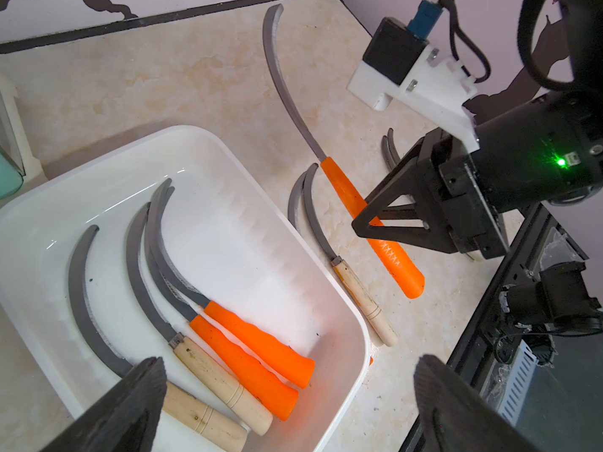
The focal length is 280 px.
I want to know how far pixel x=63, y=6 is from the camera. (Unit: cm) A rough figure will do. around 39 centimeters
Okay, pixel x=80, y=242 versus pixel x=492, y=5: which one's closer to the camera? pixel x=80, y=242
Q: distance between pixel x=323, y=136 and pixel x=305, y=306, in cm? A rough figure will do. around 29 centimeters
depth from camera for pixel x=305, y=306
(Unit: cm) A rough figure will do. around 38 centimeters
Need depth of pixel x=63, y=273 from the camera. (Unit: cm) A rough figure will do. around 29 centimeters
